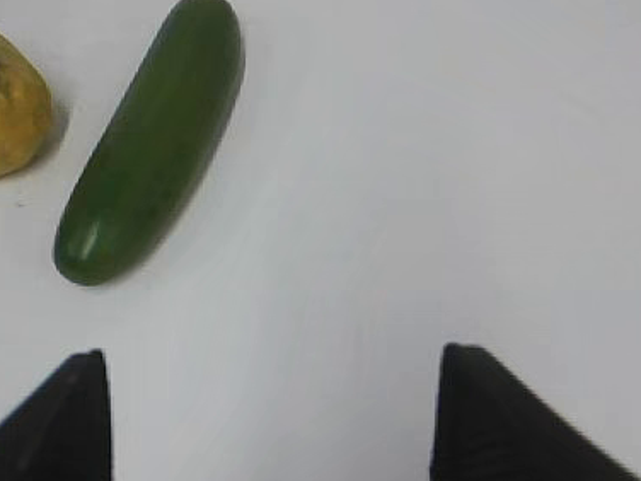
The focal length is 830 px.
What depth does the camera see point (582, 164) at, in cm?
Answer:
42.7 centimeters
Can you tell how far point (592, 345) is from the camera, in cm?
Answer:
37.1 centimeters
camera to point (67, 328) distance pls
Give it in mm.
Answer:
365 millimeters
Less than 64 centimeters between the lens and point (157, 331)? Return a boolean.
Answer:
true
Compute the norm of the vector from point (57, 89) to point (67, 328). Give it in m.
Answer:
0.144 meters
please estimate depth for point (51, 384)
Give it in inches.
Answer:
4.1 inches
